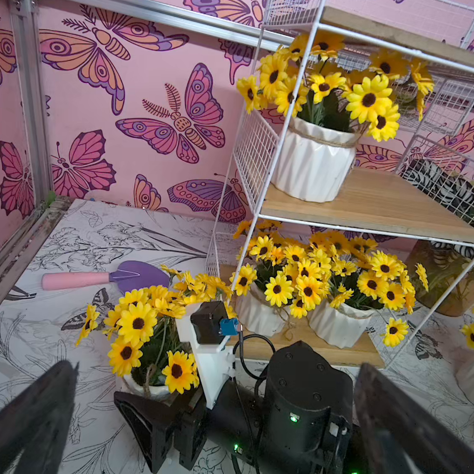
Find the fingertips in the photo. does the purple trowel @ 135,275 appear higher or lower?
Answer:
higher
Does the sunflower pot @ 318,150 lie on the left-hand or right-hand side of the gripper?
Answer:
right
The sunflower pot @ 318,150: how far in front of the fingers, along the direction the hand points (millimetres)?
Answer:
241 mm
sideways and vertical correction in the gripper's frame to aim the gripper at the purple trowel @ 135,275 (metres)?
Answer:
left 0.140 m; down 0.216 m
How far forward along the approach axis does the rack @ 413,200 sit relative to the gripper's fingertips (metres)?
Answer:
0.305 m
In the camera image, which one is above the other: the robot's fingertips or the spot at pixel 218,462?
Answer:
the robot's fingertips
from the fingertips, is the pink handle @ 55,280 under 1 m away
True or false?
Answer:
true
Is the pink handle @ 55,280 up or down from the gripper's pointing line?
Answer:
down
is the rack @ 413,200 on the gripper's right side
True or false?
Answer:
true
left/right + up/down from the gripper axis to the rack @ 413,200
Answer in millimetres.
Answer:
right 283 mm; down 71 mm
